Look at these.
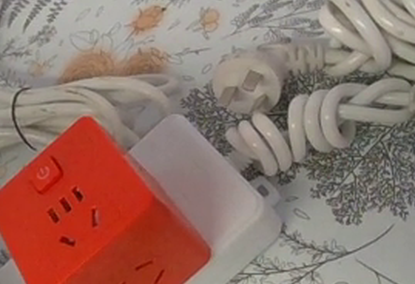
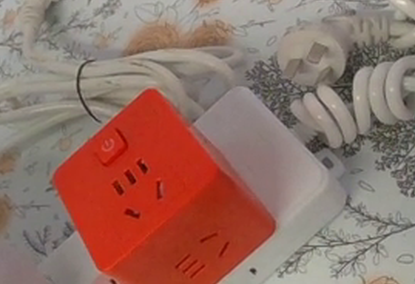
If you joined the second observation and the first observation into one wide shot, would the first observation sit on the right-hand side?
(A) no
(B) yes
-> (B)
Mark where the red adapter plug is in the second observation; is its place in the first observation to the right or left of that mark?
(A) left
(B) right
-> (A)
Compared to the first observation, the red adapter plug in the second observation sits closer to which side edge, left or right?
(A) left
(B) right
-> (B)
